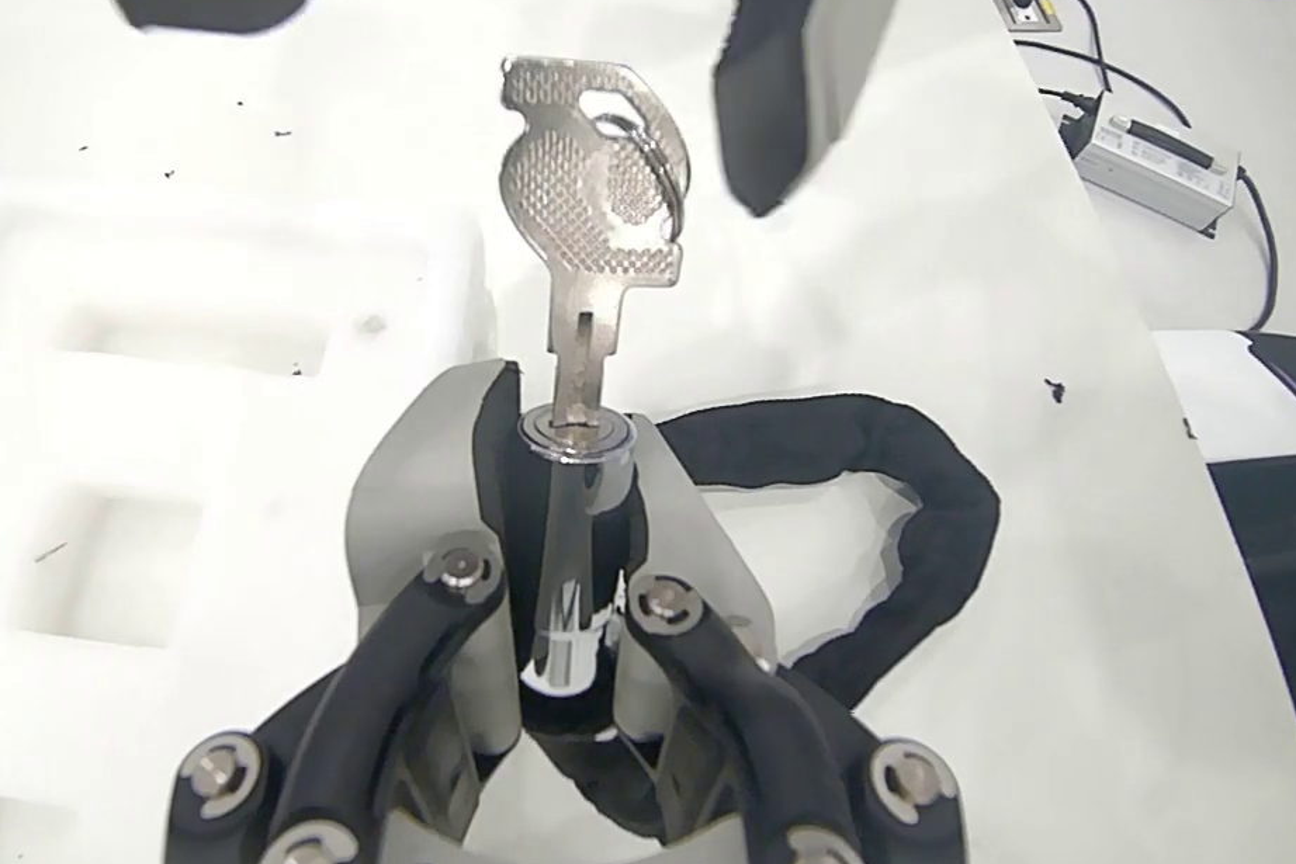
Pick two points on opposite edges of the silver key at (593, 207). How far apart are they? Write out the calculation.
True span: about 4.9 cm
Opposite edges: (590, 431), (596, 63)
Span in pixels = sqrt((596 - 590)^2 + (431 - 63)^2) = 368 px
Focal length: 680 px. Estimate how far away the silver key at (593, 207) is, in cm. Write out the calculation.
Distance from the camera = focal length * true span / span in pixels = 680 * 4.9 / 368 = 9.1 cm
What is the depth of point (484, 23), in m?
0.35
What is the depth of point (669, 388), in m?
0.28
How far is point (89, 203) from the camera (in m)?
0.29
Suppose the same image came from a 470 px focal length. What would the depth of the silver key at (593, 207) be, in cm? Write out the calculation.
Distance from the camera = focal length * true span / span in pixels = 470 * 4.9 / 368 = 6.3 cm
